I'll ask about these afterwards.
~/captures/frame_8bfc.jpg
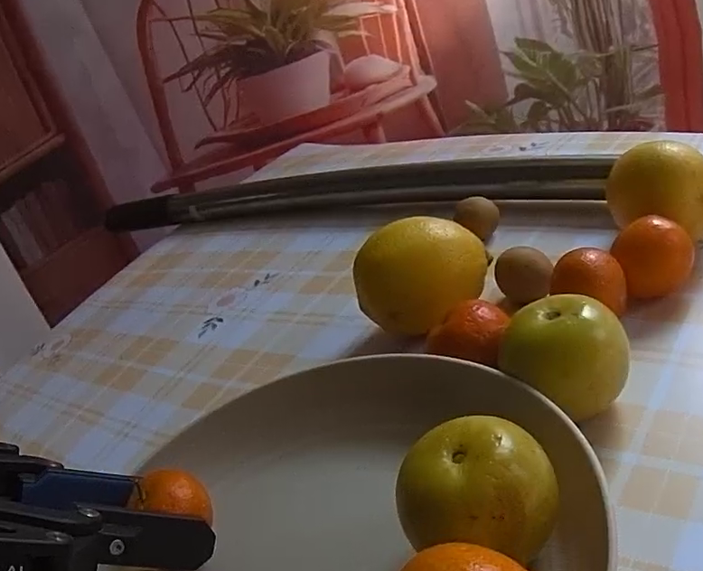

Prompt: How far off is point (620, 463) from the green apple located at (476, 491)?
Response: As the crow flies, the green apple located at (476, 491) to point (620, 463) is 7.6 cm.

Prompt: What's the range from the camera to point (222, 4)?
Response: Measured from the camera, point (222, 4) is 94.4 cm away.

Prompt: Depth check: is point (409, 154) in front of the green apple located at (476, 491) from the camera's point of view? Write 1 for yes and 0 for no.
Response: 0

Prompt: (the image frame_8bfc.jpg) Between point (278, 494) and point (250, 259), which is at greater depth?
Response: Of point (278, 494) and point (250, 259), the one farther from the camera is point (250, 259).

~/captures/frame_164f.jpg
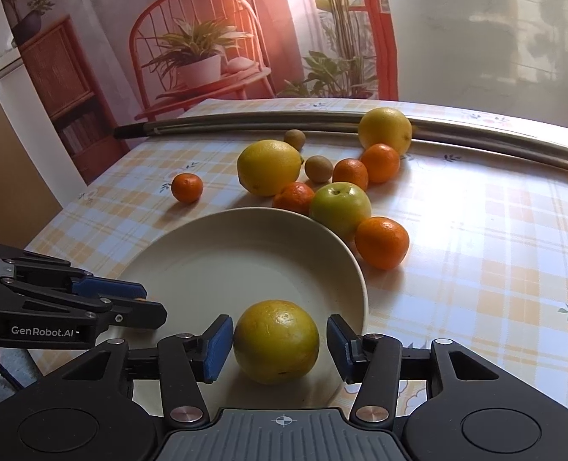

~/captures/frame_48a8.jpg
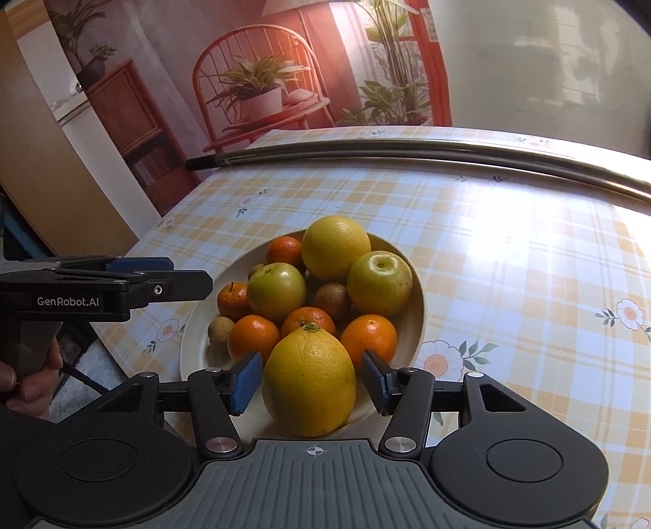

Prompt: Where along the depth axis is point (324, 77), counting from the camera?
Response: The range from the camera to point (324, 77) is 85.6 cm.

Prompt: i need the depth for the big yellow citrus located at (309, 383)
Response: The distance from the camera to the big yellow citrus located at (309, 383) is 12.0 cm.

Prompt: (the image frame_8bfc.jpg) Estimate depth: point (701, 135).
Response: From the lens, point (701, 135) is about 45.3 cm away.

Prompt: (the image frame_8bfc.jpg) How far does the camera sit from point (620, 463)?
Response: Measured from the camera, point (620, 463) is 21.2 cm away.

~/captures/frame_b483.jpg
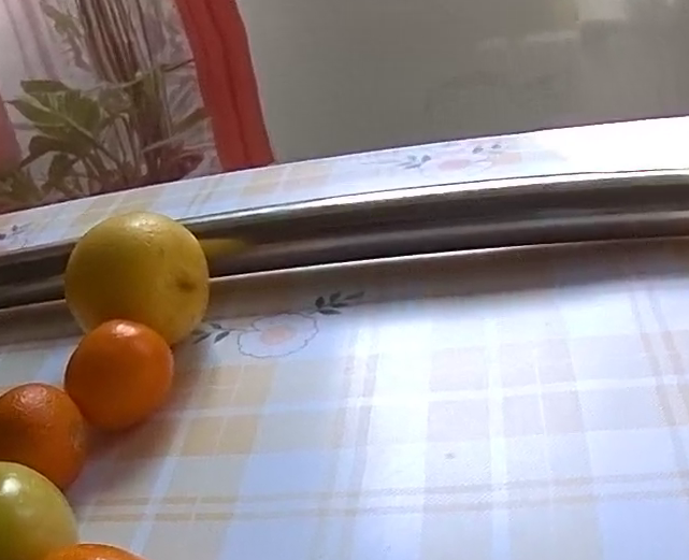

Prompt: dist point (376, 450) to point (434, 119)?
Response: Point (376, 450) and point (434, 119) are 124.6 cm apart.

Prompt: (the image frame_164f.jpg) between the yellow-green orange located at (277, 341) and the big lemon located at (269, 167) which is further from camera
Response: Between the yellow-green orange located at (277, 341) and the big lemon located at (269, 167), the more distant from the lens is the big lemon.

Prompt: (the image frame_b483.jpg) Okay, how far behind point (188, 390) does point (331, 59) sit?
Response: Taking point (188, 390) as the reference, point (331, 59) is farther away by 109.1 cm.

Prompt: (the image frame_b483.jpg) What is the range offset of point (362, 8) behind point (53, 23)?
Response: The camera's distance to point (362, 8) is greater than its distance to point (53, 23) by 34.1 cm.

